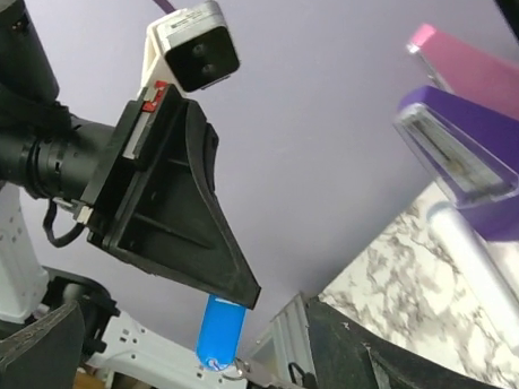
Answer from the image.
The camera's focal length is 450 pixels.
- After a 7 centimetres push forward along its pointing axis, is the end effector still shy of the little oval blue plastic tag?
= No
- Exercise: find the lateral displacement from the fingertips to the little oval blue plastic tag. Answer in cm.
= right 1
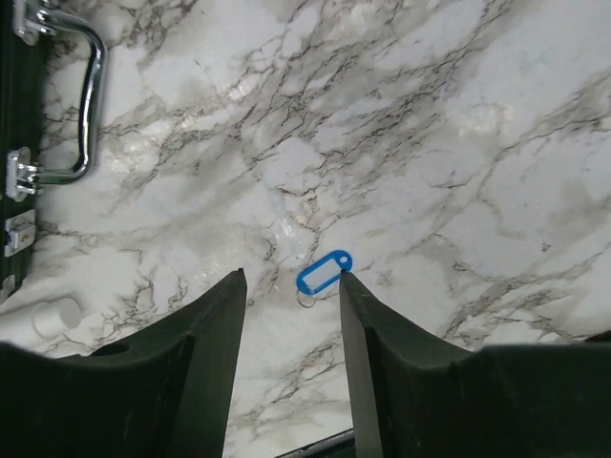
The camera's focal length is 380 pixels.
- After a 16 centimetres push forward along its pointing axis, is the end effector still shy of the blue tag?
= No
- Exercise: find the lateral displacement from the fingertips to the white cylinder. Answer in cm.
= left 20
